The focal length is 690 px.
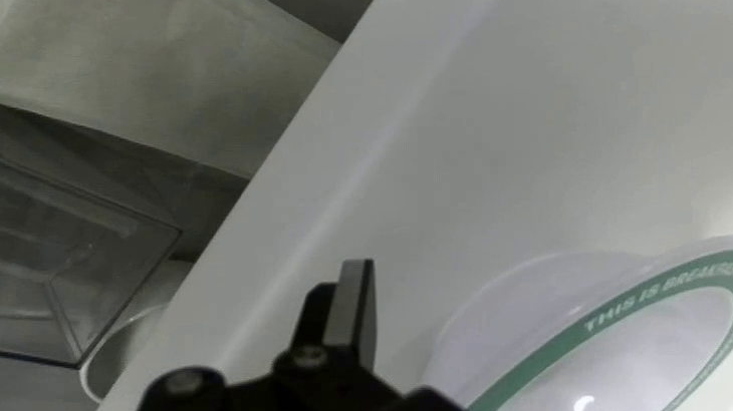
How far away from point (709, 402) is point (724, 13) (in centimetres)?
44.5

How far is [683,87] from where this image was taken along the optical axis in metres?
0.205

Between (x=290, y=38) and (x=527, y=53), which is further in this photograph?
(x=290, y=38)

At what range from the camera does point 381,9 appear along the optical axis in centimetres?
17.4

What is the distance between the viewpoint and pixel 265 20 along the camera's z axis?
0.338 meters

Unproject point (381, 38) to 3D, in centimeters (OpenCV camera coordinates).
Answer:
(0.4, -4.2, 17.3)

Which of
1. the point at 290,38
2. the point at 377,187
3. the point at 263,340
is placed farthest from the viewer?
the point at 290,38

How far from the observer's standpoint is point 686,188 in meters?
0.254

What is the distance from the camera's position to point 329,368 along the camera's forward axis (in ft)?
0.375

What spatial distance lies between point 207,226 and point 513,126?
0.284 metres

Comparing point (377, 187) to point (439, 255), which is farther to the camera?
point (439, 255)

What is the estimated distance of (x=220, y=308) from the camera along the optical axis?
0.200 meters

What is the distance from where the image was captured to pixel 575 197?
22.0cm

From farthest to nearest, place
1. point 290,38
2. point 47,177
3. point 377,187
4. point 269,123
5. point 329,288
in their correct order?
point 269,123 → point 290,38 → point 47,177 → point 377,187 → point 329,288

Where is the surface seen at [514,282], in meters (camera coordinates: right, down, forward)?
(0.051, 0.026, 0.232)

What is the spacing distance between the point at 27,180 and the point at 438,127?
18.6 centimetres

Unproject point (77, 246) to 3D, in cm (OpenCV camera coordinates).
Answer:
(-12.4, 1.7, 31.0)

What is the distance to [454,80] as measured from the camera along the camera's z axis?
0.160 m

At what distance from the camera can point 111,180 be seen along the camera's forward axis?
1.090ft

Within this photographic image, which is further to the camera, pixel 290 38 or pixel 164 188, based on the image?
pixel 164 188

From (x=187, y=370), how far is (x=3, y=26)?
219mm

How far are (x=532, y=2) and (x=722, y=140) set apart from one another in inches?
5.09

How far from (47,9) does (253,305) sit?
16.8 cm
